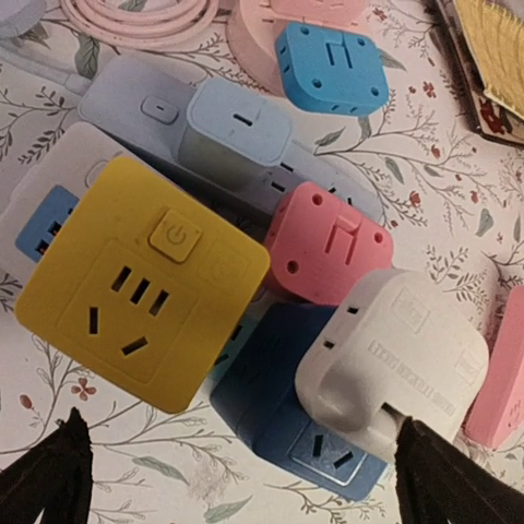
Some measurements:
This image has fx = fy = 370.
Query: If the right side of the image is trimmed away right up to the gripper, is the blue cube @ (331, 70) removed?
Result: yes
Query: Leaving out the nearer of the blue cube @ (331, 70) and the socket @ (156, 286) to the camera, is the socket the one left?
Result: no
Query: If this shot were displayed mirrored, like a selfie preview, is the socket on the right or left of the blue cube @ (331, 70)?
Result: right
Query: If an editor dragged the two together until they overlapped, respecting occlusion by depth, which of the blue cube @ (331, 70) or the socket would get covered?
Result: the blue cube
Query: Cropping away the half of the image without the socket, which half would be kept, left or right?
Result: left
